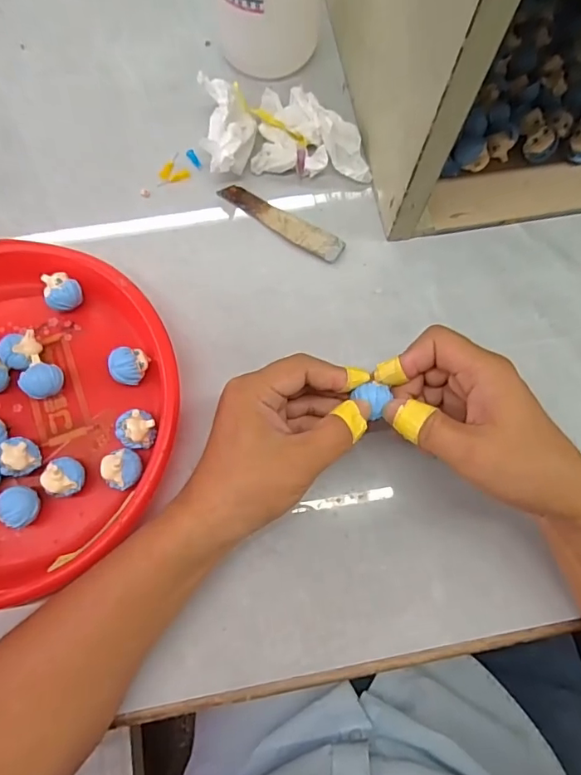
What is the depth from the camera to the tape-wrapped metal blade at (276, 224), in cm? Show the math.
Edges: (219, 190), (340, 254)
Physical size across the view ≈ 11.7 cm
Size in pixels = √((340 − 219)² + (254 − 190)²) = 137 px
Focal length ≈ 500 px
Distance from the camera = focal length × physical size / size in pixels = 500 × 11.7 / 137 = 42.7 cm
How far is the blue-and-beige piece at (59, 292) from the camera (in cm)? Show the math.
Edges: (43, 292), (82, 292)
Physical size across the view ≈ 3.1 cm
Size in pixels = 82 − 43 = 39 px
Distance from the camera = focal length × physical size / size in pixels = 500 × 3.1 / 39 = 39.7 cm
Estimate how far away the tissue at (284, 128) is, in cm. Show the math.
Edges: (200, 144), (363, 154)
Physical size across the view ≈ 14.0 cm
Size in pixels = √((363 − 200)² + (154 − 144)²) = 163 px
Distance from the camera = focal length × physical size / size in pixels = 500 × 14.0 / 163 = 42.9 cm
